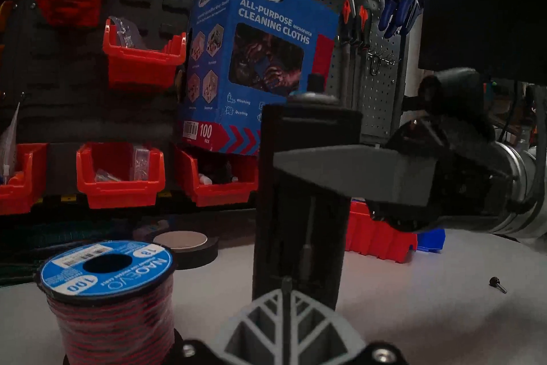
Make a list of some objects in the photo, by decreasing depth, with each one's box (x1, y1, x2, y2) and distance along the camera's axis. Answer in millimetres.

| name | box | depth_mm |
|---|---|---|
| red plastic bin | [345, 201, 417, 263] | 475 |
| red plastic bin | [174, 146, 258, 207] | 444 |
| red plastic bin | [76, 142, 165, 208] | 432 |
| black tape roll | [151, 231, 219, 270] | 381 |
| red plastic bin | [103, 18, 187, 91] | 325 |

